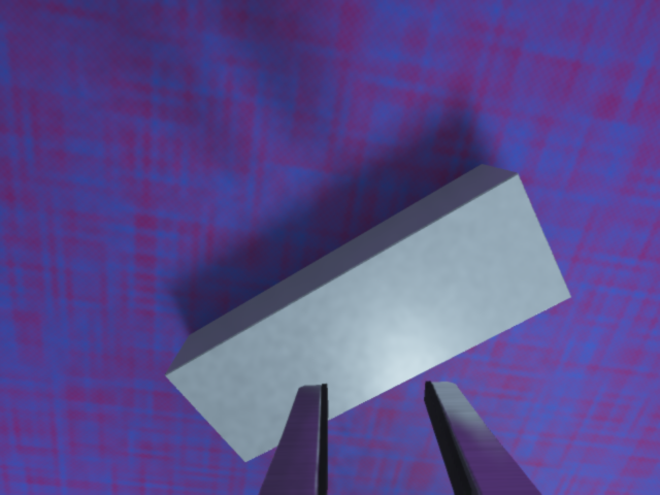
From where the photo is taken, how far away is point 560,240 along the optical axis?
15.8 cm

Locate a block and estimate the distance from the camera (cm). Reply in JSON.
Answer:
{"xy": [374, 310], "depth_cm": 13.4}

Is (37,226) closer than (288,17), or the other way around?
(288,17)

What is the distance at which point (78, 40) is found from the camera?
0.423ft

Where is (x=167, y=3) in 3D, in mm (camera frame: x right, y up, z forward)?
(-56, 84, 126)

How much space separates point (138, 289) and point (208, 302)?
1.20 inches

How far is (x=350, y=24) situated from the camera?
129 millimetres

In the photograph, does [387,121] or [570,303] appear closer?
[387,121]

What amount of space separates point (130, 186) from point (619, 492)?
0.301m

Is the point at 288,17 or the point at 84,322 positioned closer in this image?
the point at 288,17

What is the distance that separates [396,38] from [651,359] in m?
0.193

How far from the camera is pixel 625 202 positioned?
0.503 ft

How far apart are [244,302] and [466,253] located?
9.5 centimetres

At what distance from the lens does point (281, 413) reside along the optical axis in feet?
0.485

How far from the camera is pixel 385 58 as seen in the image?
0.437 feet

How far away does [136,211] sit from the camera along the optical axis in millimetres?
149

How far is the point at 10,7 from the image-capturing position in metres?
0.125

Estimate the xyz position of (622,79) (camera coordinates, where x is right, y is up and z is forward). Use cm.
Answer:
(11.1, 6.3, 13.8)
